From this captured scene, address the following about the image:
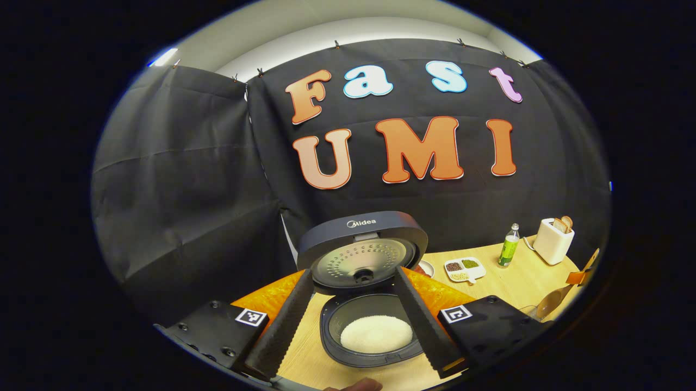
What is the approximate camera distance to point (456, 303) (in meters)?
0.071

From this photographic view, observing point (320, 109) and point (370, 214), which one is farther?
point (320, 109)

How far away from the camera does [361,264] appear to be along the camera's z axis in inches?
12.55

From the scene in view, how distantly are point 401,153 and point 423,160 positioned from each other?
99 mm

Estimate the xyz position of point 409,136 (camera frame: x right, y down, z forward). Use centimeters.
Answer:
(24.7, -28.7, 64.3)

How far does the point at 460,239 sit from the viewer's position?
2.114ft

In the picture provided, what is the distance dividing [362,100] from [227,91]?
82.9 centimetres

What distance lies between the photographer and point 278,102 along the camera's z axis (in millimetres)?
824

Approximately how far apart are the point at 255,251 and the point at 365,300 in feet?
2.170

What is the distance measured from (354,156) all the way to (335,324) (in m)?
0.714

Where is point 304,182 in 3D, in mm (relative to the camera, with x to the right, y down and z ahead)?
(-241, -94, 918)

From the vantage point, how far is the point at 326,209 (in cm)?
88.7

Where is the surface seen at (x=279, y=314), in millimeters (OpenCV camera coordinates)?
(-39, 75, 71)

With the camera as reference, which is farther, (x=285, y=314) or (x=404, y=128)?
(x=404, y=128)

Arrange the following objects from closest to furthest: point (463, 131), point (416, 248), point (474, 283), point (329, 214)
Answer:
point (416, 248) < point (474, 283) < point (463, 131) < point (329, 214)

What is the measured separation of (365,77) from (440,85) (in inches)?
13.79

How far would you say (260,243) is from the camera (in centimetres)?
80.3

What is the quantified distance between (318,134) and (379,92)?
1.230ft

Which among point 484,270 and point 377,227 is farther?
point 484,270

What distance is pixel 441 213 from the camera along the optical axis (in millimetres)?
667

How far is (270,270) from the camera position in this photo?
83.8cm

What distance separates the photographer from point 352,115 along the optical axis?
712 mm

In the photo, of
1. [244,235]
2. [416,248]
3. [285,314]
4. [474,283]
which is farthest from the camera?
[244,235]
